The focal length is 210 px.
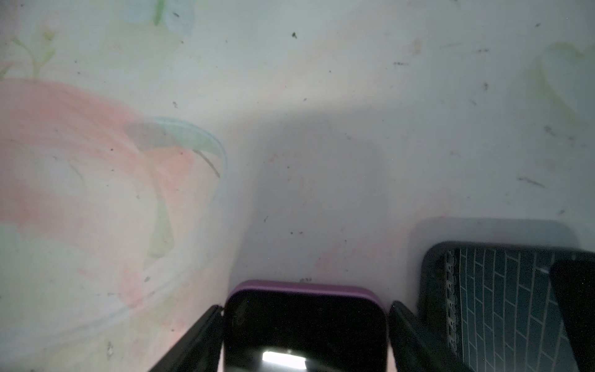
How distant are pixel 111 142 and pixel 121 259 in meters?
0.057

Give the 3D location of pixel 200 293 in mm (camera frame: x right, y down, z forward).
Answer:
(-51, 46, 104)

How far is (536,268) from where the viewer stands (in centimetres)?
8.5

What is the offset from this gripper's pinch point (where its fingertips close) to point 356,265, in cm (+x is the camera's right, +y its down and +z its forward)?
(2.6, -2.0, 0.3)

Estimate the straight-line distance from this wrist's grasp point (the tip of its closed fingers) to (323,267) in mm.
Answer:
22

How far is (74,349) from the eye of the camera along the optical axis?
0.110m

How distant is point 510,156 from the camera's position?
0.303 feet

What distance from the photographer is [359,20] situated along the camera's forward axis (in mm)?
97

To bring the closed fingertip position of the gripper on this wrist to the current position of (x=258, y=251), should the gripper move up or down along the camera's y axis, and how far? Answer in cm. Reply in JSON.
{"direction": "up", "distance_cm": 2.5}

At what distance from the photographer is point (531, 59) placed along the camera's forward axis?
91 millimetres

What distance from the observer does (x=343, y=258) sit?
0.322ft

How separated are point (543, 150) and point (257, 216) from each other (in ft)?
0.427

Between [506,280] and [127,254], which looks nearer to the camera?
[506,280]

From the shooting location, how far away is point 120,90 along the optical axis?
0.351 feet

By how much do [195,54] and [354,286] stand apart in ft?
0.427

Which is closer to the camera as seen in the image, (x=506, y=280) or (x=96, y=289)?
(x=506, y=280)

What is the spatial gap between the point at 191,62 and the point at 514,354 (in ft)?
0.624

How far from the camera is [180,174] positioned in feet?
0.344

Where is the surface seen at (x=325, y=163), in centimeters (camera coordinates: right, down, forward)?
(1.1, -1.3, 9.9)

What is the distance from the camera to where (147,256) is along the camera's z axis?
0.107 metres

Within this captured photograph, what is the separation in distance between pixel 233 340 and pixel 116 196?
90 mm

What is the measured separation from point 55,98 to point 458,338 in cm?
22.2

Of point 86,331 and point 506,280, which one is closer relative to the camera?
point 506,280

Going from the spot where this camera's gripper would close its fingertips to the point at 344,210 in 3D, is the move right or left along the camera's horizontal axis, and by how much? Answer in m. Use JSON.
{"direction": "right", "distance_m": 0.020}

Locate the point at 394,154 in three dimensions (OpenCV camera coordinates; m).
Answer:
(0.042, -0.017, 0.096)
